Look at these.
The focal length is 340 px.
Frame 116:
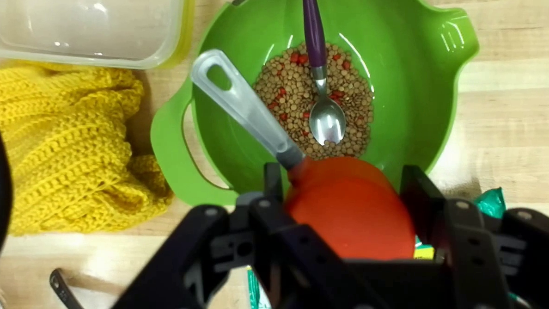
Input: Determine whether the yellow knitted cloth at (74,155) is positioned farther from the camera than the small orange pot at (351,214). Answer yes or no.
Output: Yes.
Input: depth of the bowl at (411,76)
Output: 274 mm.
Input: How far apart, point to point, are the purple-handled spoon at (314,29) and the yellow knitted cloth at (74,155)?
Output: 219 mm.
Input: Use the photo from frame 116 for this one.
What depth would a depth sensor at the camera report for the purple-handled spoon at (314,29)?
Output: 250 mm.
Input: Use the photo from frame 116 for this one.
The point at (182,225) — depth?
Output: 111 mm.
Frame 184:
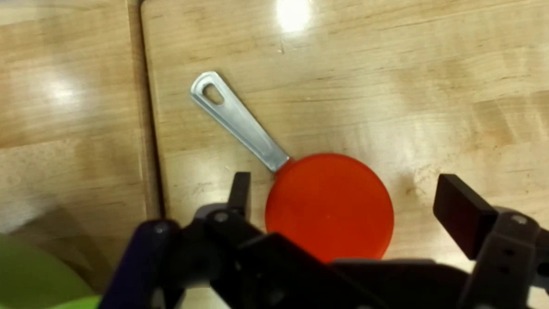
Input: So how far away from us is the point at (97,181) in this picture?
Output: 206 mm.
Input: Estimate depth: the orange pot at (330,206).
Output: 154 mm.
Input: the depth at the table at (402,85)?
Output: 191 mm.
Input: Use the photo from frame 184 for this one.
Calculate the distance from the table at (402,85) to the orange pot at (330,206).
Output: 87 mm.
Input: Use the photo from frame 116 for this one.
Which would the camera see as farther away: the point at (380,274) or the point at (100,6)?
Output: The point at (100,6).
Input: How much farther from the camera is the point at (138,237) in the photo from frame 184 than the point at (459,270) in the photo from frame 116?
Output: 23 mm.
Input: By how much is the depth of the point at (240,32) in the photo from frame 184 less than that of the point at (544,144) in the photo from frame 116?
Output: 101 mm.
